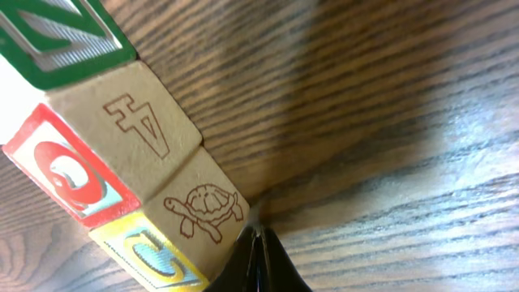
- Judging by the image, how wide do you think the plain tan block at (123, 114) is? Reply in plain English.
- Maybe 0.03 m.
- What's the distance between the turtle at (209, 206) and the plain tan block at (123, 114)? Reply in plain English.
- Straight line: 0.03 m.
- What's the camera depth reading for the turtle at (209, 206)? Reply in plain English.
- Looks like 0.08 m.
